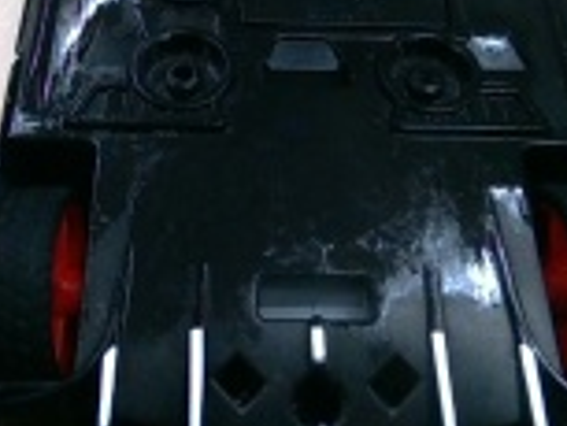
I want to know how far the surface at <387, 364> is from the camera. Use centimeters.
About 6.8 centimetres

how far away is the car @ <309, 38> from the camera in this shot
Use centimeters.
About 8.2 centimetres

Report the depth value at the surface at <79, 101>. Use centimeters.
About 7.8 centimetres

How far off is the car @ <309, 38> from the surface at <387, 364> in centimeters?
About 3.4 centimetres

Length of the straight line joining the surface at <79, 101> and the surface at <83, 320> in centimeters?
About 2.3 centimetres

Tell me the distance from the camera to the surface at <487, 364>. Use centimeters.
About 6.9 centimetres

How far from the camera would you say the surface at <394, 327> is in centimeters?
About 6.9 centimetres

